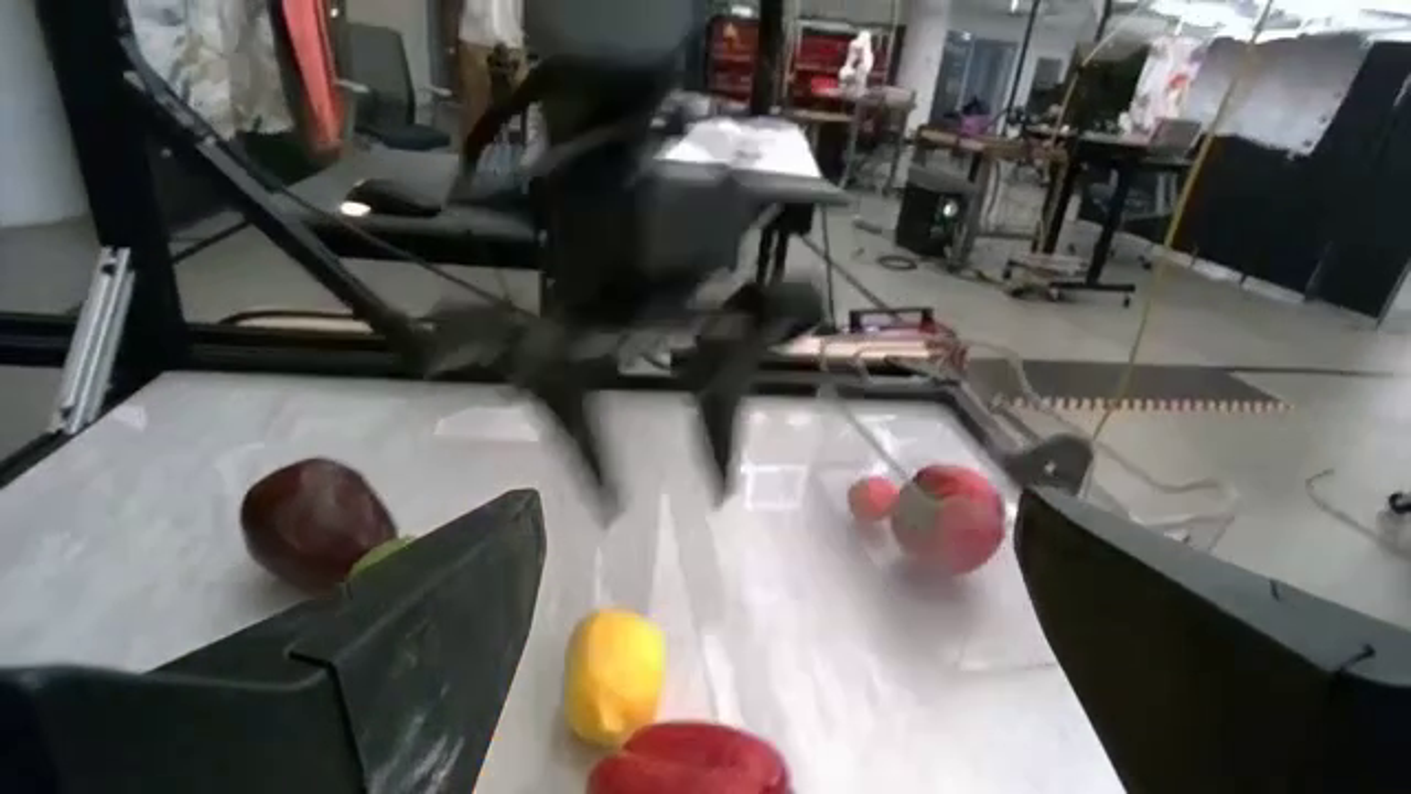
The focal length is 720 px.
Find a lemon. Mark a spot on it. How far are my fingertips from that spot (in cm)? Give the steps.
Where the fingertips would meet: at (780, 525), depth ≈ 10.9 cm
Lemon: at (614, 671), depth ≈ 32.5 cm
Ahead = object depth - fingertip depth = 32.5 - 10.9 = 21.6 cm
Right of the fingertips ≈ -5.5 cm
Down from the fingertips ≈ 10.3 cm
Distance = √(ahead² + right² + down²) = √(21.6² + (-5.5)² + 10.3²) = 24.6 cm
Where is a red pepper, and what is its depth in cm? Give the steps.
Position in the image: (684, 757)
Edges: (609, 757), (781, 757)
Apparent size = 781 - 609 = 172 px
True size ≈ 6.9 cm
Depth = focal length × true size / apparent size = 720 × 6.9 / 172 = 28.9 cm
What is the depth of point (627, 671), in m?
0.327
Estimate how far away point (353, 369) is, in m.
0.663
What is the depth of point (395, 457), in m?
0.546
